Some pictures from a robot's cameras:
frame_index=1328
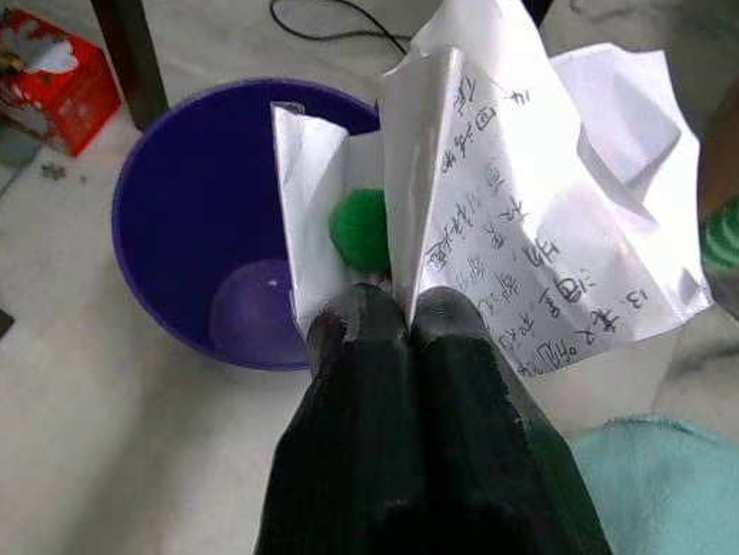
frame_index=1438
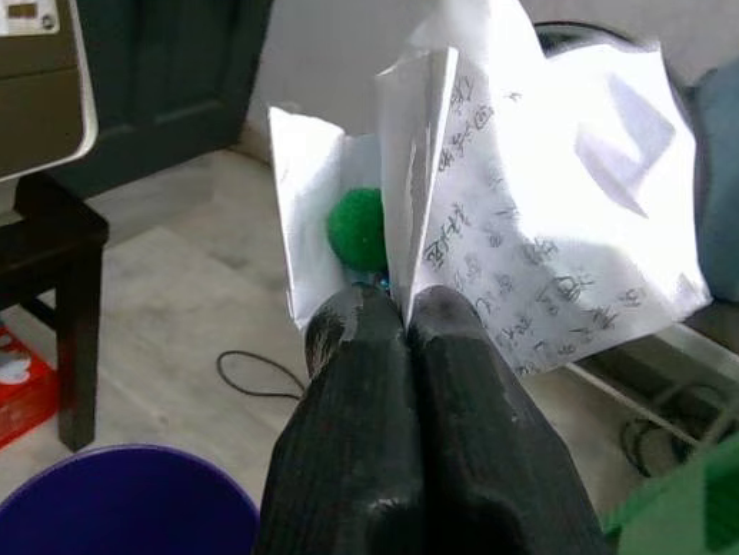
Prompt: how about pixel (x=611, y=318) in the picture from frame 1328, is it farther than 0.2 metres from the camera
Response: no

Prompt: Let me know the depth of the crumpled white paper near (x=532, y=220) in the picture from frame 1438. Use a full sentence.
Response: From the lens, the crumpled white paper near (x=532, y=220) in the picture from frame 1438 is about 0.113 metres away.

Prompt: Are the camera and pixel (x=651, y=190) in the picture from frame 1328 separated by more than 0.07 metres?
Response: yes

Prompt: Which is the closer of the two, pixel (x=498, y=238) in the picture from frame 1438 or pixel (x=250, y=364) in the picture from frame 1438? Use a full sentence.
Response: Pixel (x=498, y=238) in the picture from frame 1438 and pixel (x=250, y=364) in the picture from frame 1438 differ in depth, and the closer of them is pixel (x=498, y=238) in the picture from frame 1438.

